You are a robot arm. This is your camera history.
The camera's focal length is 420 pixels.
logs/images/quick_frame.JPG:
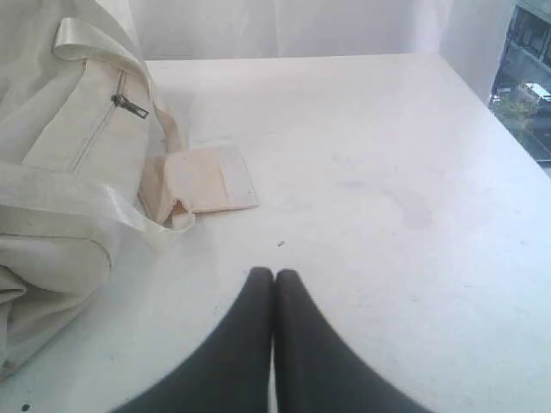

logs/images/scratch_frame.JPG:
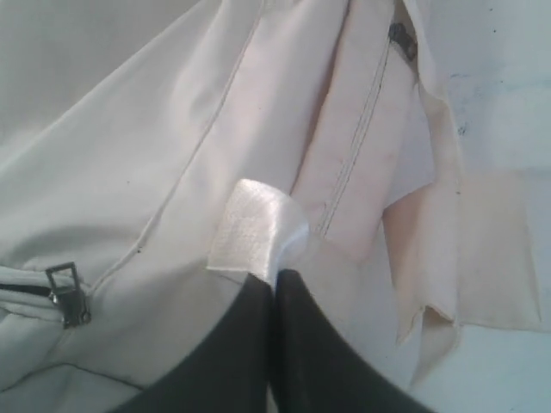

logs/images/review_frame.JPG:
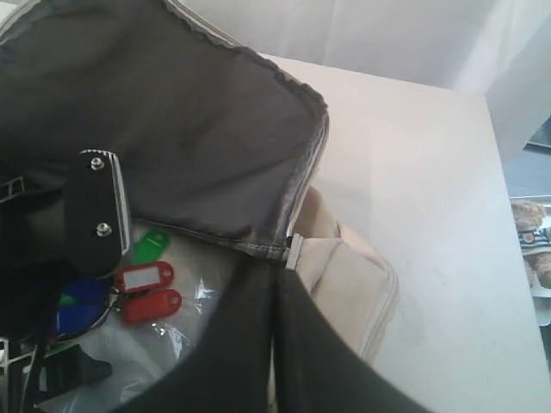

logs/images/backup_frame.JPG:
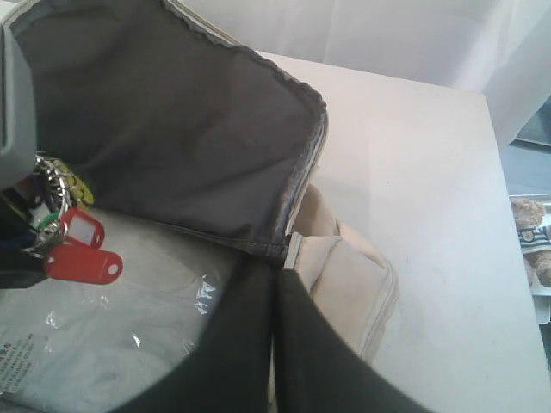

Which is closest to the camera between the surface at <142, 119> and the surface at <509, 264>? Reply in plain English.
The nearer one is the surface at <142, 119>.

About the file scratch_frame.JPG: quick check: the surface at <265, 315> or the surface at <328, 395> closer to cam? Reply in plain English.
I'd say the surface at <328, 395>.

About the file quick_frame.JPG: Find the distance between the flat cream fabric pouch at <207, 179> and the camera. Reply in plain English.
Roughly 42.3 centimeters from the viewpoint.

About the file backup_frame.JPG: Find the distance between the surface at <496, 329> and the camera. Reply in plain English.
Approximately 45.4 centimeters.

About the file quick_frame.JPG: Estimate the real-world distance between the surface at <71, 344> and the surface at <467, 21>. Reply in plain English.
72.5 centimeters or so.

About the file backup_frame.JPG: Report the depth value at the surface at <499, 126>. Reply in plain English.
Looks like 77.6 centimeters.

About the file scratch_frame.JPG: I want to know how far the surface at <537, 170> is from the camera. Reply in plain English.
Its depth is about 31.0 centimeters.

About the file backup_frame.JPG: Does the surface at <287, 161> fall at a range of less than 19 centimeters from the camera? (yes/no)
No

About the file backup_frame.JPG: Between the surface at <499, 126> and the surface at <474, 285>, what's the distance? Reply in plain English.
Close to 41.1 centimeters.

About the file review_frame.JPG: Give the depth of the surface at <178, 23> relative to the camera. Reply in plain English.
40.7 centimeters from the camera.

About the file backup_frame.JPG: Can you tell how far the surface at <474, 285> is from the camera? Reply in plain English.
It's 48.3 centimeters away.

